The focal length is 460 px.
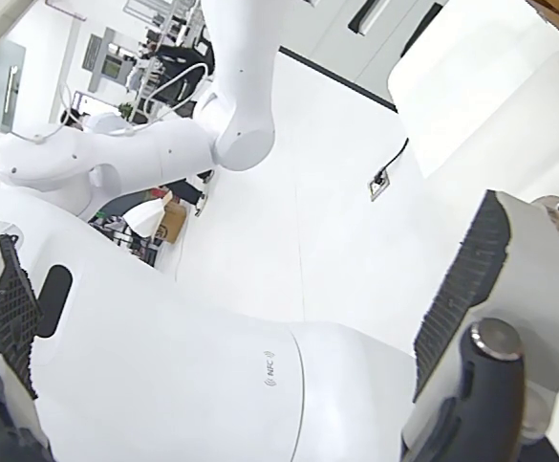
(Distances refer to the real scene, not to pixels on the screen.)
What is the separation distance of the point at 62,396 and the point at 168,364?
0.315ft

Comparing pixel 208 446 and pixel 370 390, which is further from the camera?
pixel 370 390

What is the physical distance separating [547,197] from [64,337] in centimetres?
47.4

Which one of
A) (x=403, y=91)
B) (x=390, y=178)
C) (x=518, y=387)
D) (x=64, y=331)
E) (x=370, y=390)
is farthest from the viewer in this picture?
(x=390, y=178)

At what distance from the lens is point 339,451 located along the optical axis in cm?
46.0

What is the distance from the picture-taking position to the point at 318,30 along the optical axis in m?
0.92

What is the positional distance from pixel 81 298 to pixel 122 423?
0.12 meters

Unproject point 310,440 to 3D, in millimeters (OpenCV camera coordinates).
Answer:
(24, 206, 457)

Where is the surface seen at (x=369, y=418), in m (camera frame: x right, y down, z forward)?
(0.086, 0.192, 0.477)

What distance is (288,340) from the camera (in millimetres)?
524

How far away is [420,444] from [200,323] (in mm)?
427

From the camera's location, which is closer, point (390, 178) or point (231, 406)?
point (231, 406)

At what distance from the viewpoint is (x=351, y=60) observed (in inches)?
38.50

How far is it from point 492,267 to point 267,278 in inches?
121.45

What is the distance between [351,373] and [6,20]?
5.75m

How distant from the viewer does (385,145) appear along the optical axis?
7.785 ft

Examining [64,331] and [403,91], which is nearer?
[64,331]

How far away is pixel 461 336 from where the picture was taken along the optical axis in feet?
0.26

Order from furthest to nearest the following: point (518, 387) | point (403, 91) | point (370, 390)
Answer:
point (403, 91) → point (370, 390) → point (518, 387)

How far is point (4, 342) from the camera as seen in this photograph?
3.58 inches

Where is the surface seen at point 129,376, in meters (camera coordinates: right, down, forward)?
(-0.138, 0.129, 0.402)

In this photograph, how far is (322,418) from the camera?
0.47m

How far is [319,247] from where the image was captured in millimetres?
2650
